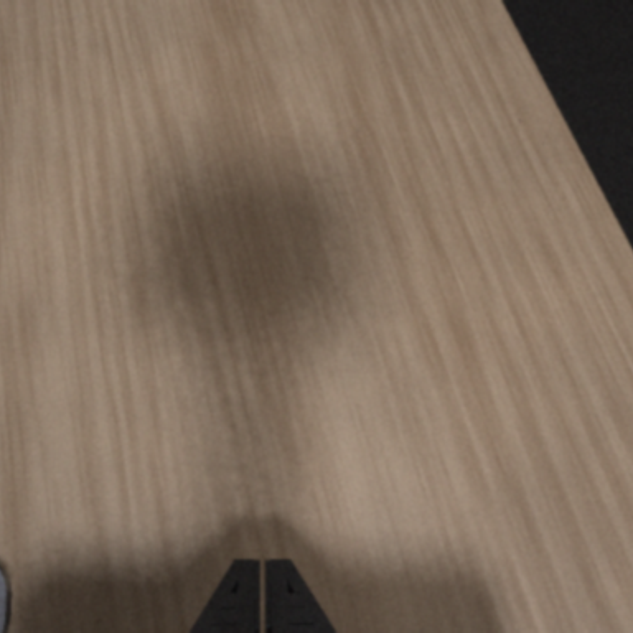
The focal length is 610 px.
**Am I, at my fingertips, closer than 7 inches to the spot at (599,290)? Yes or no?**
yes

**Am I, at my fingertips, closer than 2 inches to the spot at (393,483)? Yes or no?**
yes

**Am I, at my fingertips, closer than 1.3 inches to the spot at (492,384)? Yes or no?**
no

